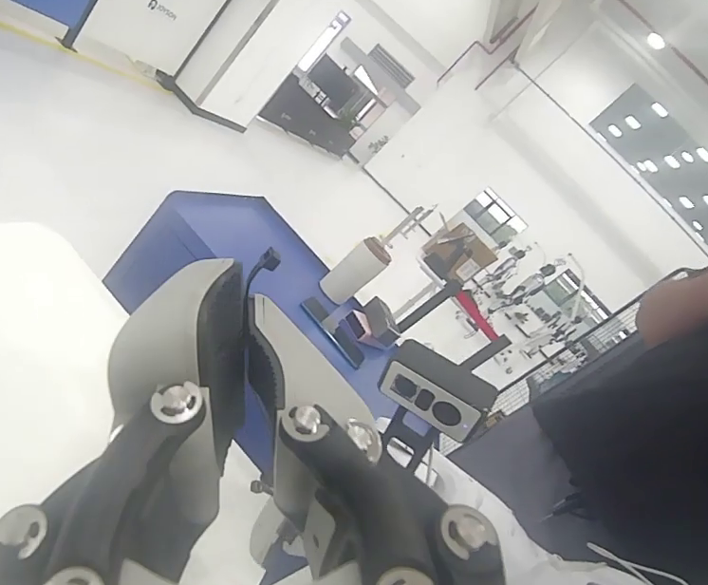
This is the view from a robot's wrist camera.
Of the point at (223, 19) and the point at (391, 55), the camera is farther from the point at (391, 55).
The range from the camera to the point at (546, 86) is 6.97 m.
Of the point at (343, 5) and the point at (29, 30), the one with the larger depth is the point at (343, 5).
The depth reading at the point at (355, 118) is 6.52 m.
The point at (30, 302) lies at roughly 0.51 m from the camera.
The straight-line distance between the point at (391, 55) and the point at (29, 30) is 4.77 m.
